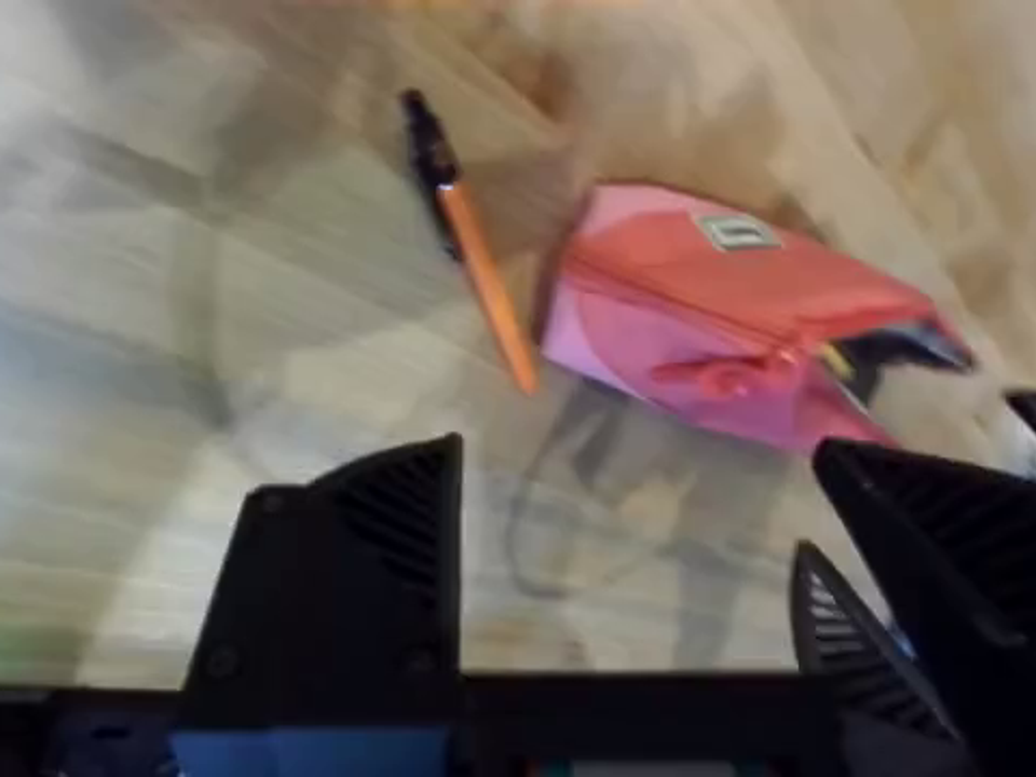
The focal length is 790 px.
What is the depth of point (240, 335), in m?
0.271
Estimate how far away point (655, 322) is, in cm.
28.6
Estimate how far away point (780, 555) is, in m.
0.602
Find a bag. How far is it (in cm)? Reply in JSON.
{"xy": [730, 311], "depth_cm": 27.4}
